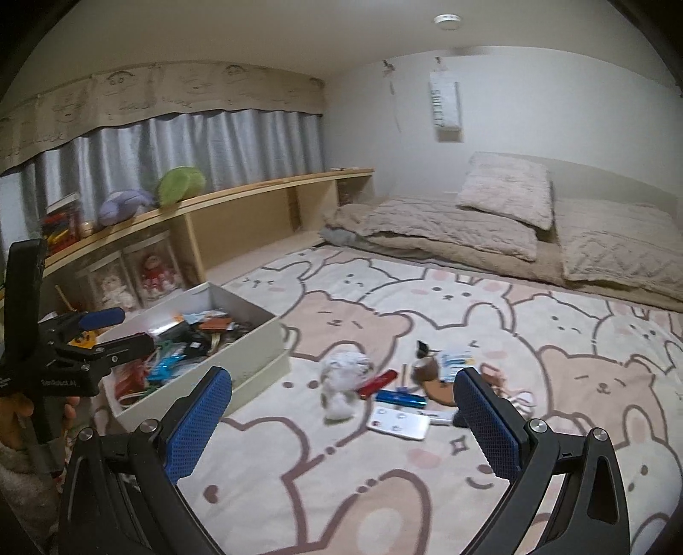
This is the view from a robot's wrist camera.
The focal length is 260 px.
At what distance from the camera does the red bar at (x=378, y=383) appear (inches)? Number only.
16.4
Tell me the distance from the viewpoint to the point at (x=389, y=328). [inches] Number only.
22.7
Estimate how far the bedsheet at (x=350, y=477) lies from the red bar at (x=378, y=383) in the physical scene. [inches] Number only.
6.9
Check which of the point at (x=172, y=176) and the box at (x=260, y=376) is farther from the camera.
point at (x=172, y=176)
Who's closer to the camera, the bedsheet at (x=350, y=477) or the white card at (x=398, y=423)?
bedsheet
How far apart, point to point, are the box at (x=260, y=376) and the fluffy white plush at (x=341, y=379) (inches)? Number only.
5.3
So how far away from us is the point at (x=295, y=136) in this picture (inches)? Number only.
48.1
